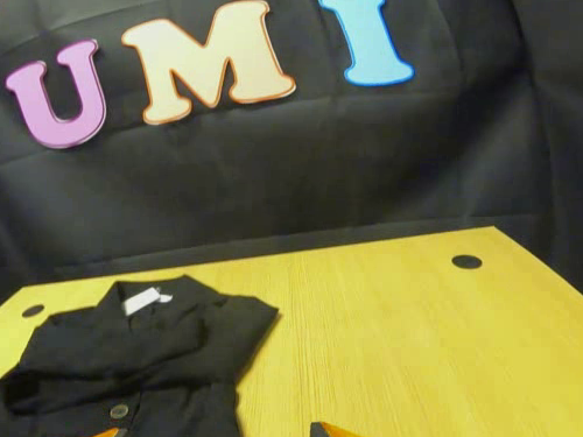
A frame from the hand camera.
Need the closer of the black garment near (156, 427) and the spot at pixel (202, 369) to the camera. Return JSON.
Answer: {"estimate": "black garment near (156, 427)"}
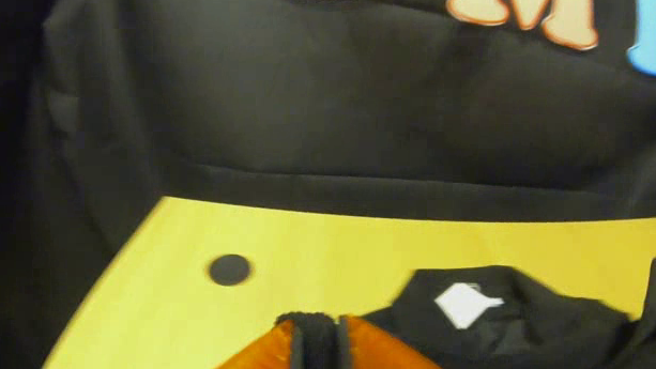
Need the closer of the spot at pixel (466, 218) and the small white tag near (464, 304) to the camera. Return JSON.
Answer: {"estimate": "small white tag near (464, 304)"}
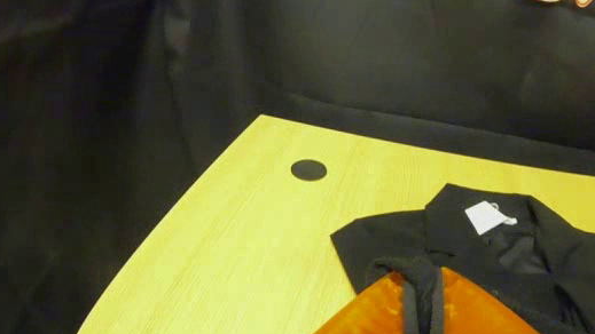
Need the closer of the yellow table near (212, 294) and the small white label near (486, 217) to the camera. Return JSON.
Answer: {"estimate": "yellow table"}
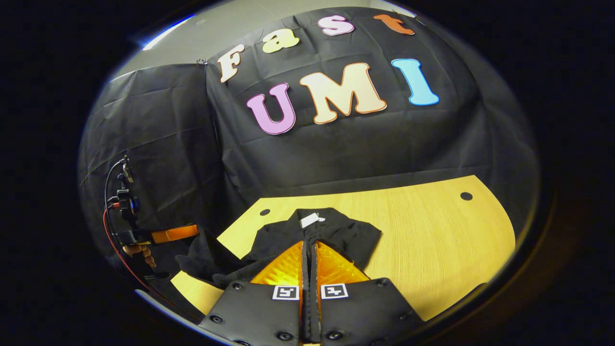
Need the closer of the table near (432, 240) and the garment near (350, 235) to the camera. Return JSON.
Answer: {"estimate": "table"}
